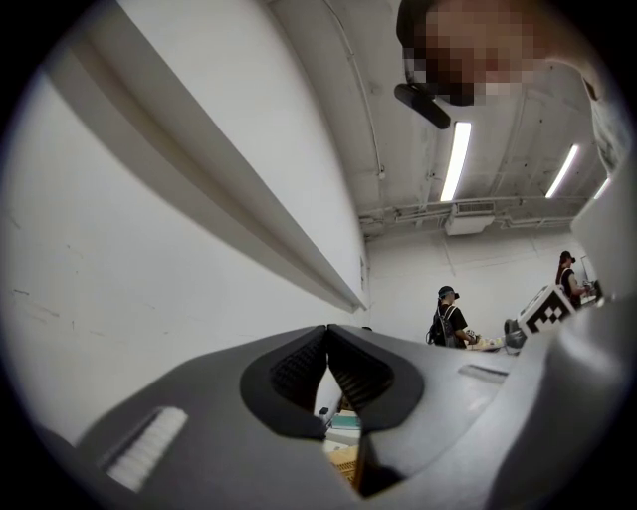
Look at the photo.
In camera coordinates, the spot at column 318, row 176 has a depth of 899 mm.
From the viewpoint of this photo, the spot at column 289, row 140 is 577 mm away.
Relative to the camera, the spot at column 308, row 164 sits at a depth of 758 mm.
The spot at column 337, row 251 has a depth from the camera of 1106 mm.
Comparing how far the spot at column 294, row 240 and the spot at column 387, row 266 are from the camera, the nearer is the spot at column 294, row 240.
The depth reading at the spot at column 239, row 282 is 490 mm.
